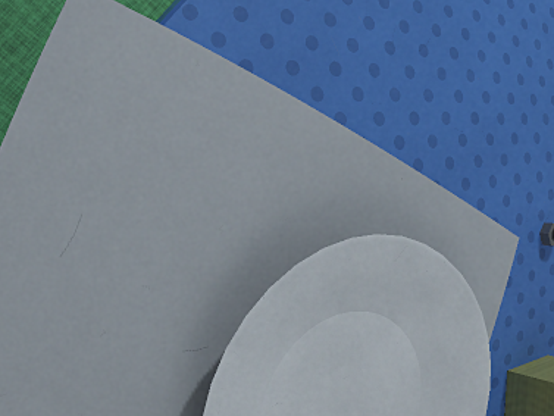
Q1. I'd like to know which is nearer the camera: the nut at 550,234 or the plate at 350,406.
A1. the plate

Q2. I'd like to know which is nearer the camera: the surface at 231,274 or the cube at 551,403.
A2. the surface at 231,274

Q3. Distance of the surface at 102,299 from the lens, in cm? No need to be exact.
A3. approximately 27 cm

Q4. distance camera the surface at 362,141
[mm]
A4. approximately 346 mm

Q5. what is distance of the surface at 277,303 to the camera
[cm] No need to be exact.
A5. approximately 30 cm

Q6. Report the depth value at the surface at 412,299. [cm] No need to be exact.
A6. approximately 35 cm

